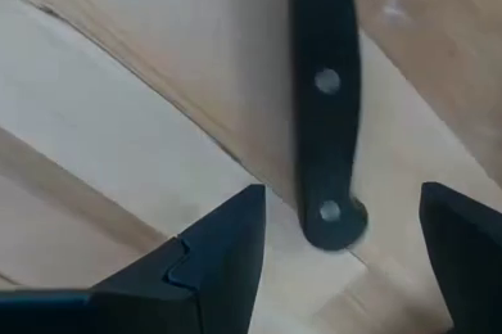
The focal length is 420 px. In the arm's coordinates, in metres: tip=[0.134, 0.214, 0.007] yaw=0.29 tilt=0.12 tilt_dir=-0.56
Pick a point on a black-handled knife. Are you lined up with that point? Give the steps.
Black-handled knife: pixel (325, 87)
Going straight down, the gripper lands at: (342, 164)
Offset right in the image ≈ -0.006 m
Offset up in the image ≈ 0.025 m
Image right, in the arm's axes = (cos(yaw), sin(yaw)) = (cos(0.29), sin(0.29)) = (0.958, 0.286)
Image up, in the arm's axes = (-sin(yaw), cos(yaw)) = (-0.286, 0.958)
Move = offset right · image right + offset up · image up = -0.006 · (0.958, 0.286) + 0.025 · (-0.286, 0.958) = (-0.013, 0.022) m
Target = tip + move = (0.134, 0.214) + (-0.013, 0.022) = (0.121, 0.236) m
Distance to move = √((-0.013)² + 0.022²) = 0.026 m
Lined up (within 0.02 m)? 0.026 ≥ 0.02, so no
